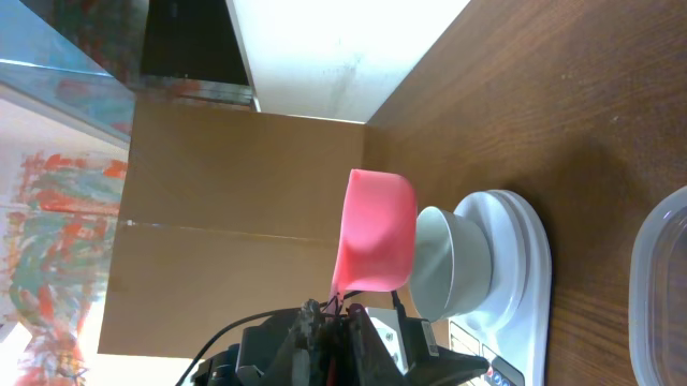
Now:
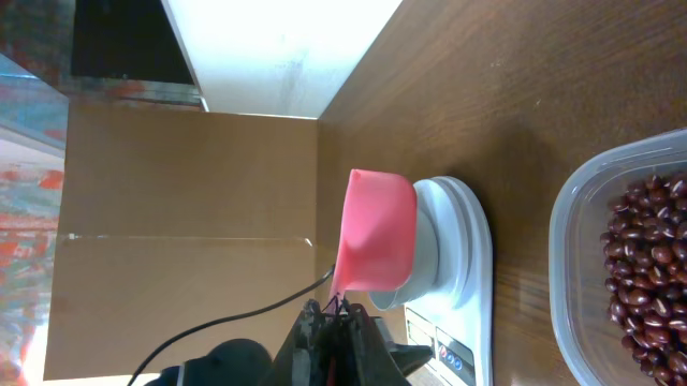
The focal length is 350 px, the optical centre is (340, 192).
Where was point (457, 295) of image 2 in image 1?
[510, 314]
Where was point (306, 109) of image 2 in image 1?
[355, 113]
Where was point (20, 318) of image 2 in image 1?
[79, 294]
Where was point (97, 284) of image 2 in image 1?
[148, 269]
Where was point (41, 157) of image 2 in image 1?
[107, 147]
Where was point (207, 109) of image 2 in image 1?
[259, 110]
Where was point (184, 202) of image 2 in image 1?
[232, 197]
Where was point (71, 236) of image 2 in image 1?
[129, 222]
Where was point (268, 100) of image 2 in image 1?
[319, 103]
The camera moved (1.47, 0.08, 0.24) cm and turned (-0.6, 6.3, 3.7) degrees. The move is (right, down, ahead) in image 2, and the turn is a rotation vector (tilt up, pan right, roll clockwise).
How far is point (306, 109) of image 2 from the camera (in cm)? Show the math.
Match in image 1: (355, 113)
Lens distortion: small
With the camera's turn undone = (355, 113) rotated by (0.6, -6.3, -3.7) degrees = (311, 109)
Disparity in x = 311 − 306 = 5 px, too small to triangulate
Depth ≈ 110.4 cm
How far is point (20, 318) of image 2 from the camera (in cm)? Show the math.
Match in image 1: (79, 294)
Lens distortion: small
With the camera's turn undone = (79, 294) rotated by (0.6, -6.3, -3.7) degrees = (23, 319)
Disparity in x = 23 − 20 = 3 px, too small to triangulate
Depth ≈ 202.7 cm
